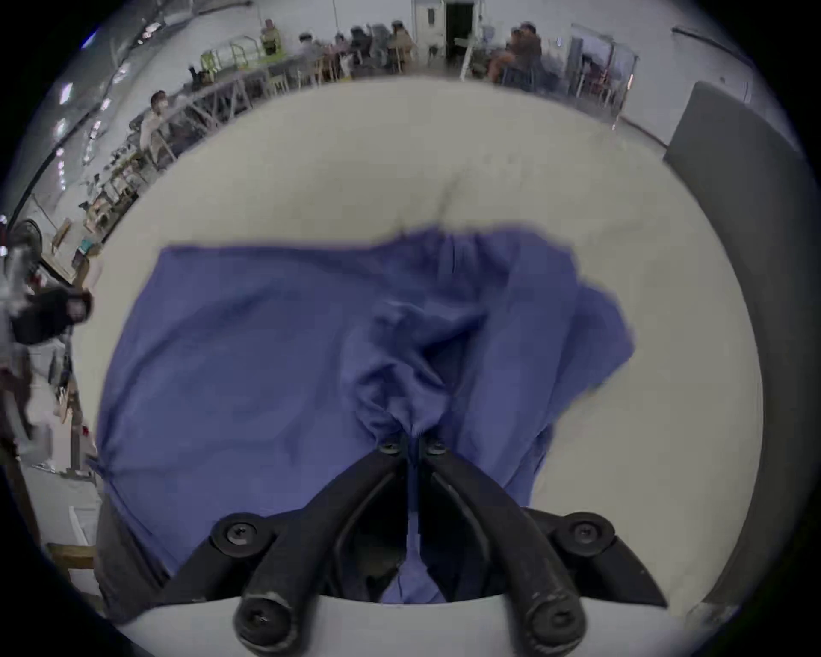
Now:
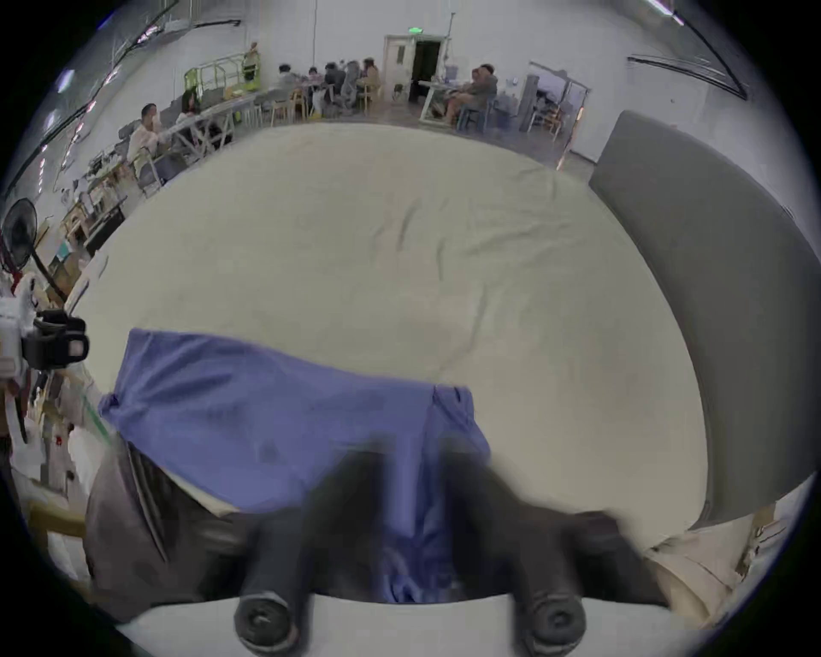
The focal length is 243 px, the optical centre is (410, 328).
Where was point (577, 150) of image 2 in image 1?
[630, 117]
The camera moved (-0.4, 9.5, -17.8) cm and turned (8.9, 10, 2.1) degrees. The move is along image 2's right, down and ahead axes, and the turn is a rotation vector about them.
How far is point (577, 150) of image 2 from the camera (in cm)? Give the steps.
Same point in image 1: (630, 117)
Lens distortion: too large to triangulate
Depth: about 432.8 cm
